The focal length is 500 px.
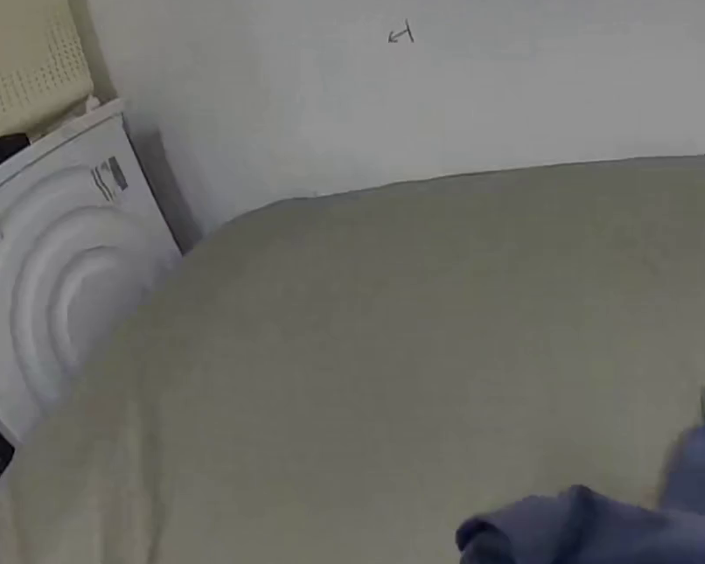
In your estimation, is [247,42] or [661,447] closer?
[661,447]

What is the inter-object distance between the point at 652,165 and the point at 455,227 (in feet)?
1.17

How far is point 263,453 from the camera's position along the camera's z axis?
41.4 cm

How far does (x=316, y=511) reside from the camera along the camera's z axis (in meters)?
0.34

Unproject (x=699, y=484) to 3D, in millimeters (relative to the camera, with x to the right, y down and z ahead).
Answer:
(189, 113, 212)

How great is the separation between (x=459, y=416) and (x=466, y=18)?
714 mm

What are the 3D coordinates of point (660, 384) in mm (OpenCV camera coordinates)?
(222, 72, 307)

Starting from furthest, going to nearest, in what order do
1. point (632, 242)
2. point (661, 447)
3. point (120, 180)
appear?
point (120, 180), point (632, 242), point (661, 447)

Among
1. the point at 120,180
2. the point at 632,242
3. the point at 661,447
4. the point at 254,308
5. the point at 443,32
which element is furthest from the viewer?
the point at 120,180

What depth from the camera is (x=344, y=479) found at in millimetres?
354

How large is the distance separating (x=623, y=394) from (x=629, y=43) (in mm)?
671

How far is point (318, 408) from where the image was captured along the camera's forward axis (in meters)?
0.44

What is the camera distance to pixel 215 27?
38.18 inches

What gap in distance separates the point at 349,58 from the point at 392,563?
2.851 ft

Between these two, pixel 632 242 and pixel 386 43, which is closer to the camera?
pixel 632 242

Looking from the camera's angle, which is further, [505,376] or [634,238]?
[634,238]

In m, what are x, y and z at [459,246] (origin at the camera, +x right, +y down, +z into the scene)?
(0.133, -0.046, 0.619)

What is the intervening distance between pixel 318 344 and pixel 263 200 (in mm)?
696

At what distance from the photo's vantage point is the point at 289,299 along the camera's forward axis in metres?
0.65

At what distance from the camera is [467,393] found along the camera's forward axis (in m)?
0.38

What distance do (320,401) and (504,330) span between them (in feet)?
0.59

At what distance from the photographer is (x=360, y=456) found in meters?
0.37

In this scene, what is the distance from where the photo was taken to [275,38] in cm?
94.1
